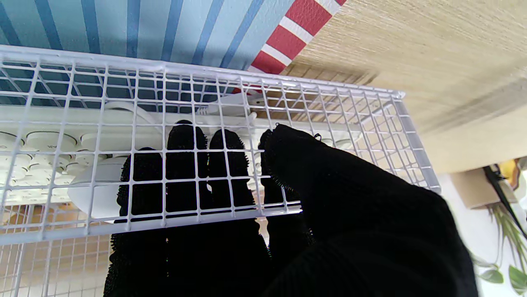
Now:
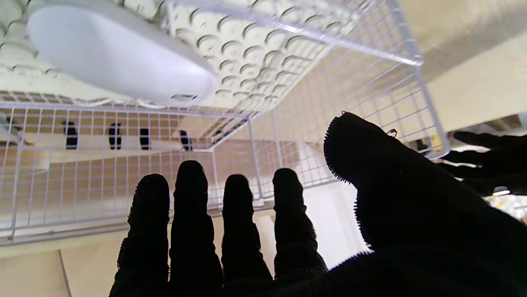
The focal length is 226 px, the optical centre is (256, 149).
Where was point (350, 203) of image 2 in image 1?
hidden
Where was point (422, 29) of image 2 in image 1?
[511, 63]
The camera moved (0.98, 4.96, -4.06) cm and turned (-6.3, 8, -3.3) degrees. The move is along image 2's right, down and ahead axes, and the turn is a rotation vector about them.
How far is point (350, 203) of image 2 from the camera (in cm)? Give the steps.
Match in image 1: hidden, so can't triangulate
Depth by eye ≈ 74.2 cm
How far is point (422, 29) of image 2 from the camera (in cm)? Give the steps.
Match in image 1: (511, 63)
Lens distortion: too large to triangulate
Depth by eye ≈ 24.7 cm
